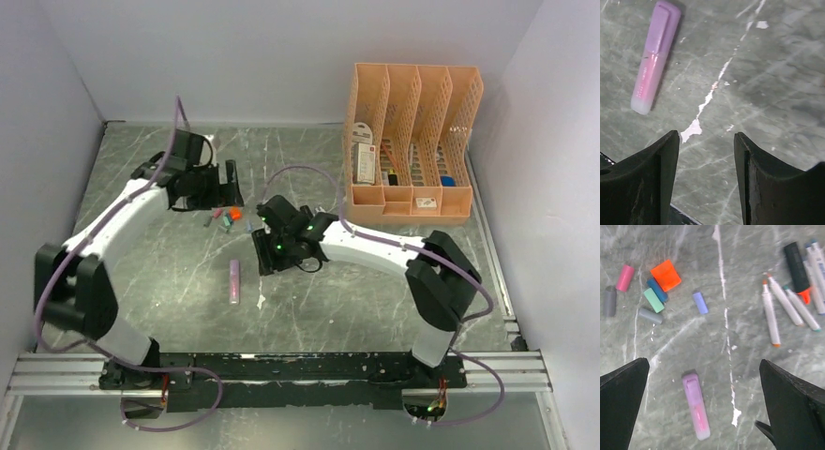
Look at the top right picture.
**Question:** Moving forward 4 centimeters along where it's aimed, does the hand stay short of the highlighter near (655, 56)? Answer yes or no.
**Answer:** Yes

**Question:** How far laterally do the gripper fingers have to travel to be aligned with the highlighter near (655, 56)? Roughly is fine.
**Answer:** I'd say 5 centimeters to the left.

